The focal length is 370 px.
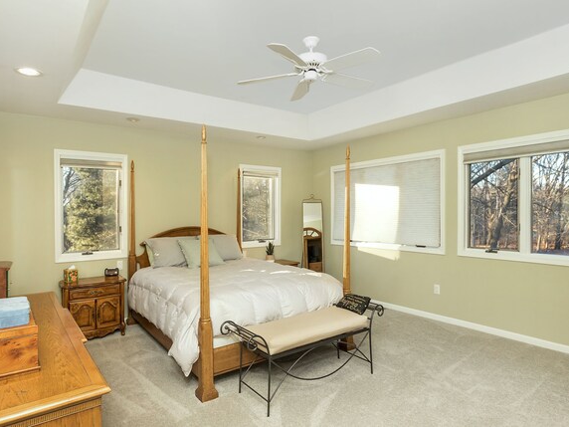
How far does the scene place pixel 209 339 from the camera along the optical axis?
2.59m

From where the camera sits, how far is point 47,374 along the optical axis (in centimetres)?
139

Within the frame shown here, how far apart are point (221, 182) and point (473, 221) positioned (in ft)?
10.8

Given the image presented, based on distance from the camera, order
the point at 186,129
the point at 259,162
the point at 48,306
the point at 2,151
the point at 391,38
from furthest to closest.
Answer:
1. the point at 259,162
2. the point at 186,129
3. the point at 2,151
4. the point at 391,38
5. the point at 48,306

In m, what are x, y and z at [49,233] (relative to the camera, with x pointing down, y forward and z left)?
(0.22, 4.05, 2.60)

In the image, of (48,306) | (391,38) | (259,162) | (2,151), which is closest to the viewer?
(48,306)

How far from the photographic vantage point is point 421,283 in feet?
15.3

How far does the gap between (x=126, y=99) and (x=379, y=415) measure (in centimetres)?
374

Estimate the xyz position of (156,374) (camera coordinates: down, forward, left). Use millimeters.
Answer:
(1317, 3007, 1045)

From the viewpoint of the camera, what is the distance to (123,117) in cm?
408

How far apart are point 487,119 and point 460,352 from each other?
96.2 inches

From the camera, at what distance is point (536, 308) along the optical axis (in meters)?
3.68

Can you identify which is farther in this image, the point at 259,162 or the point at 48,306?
the point at 259,162

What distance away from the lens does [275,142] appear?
5565 mm

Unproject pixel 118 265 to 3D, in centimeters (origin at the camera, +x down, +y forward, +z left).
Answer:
(62, 443, 200)

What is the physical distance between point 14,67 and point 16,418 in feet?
8.22

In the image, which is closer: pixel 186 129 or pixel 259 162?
pixel 186 129

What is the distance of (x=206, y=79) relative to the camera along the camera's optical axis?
395 centimetres

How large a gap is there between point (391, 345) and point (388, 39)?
9.25 feet

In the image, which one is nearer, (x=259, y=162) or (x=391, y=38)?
(x=391, y=38)

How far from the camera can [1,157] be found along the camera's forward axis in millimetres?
3773

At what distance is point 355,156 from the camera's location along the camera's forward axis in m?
5.54

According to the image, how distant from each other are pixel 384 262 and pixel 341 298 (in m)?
1.81
